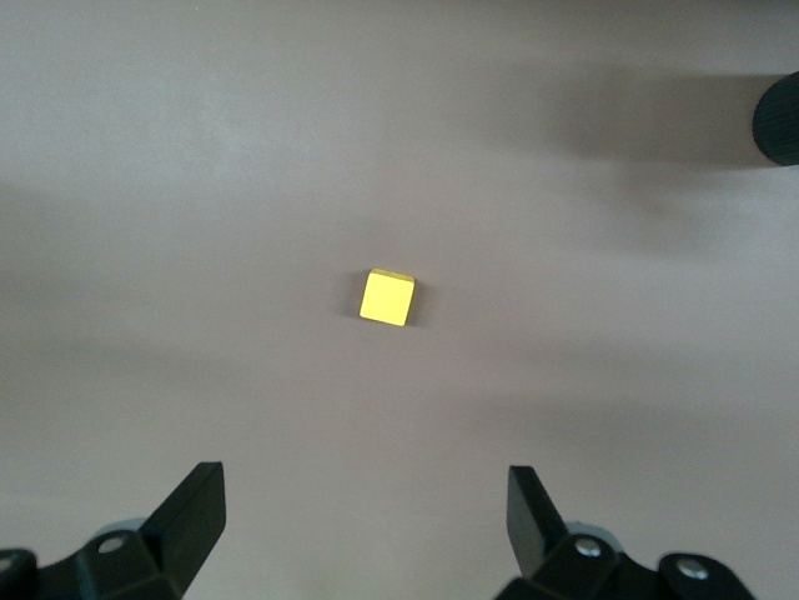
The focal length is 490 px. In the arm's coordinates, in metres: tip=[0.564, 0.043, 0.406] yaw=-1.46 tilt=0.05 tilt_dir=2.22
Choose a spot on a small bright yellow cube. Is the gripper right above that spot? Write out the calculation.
Small bright yellow cube: at (390, 290)
Where the gripper would land: (403, 309)
Gap right in the image ≈ -0.014 m
Gap up in the image ≈ 0.021 m
Image right, in the arm's axes = (cos(yaw), sin(yaw)) = (cos(-1.46), sin(-1.46)) = (0.111, -0.994)
Image up, in the arm's axes = (-sin(yaw), cos(yaw)) = (0.994, 0.111)
Move = gap right × image right + gap up × image up = -0.014 × (0.111, -0.994) + 0.021 × (0.994, 0.111) = (0.019, 0.016) m
Target = tip + move = (0.564, 0.043) + (0.019, 0.016) = (0.583, 0.059) m
Length of the move = √(0.019² + 0.016²) = 0.025 m
Lined up (within 0.02 m)? 0.025 ≥ 0.02, so no
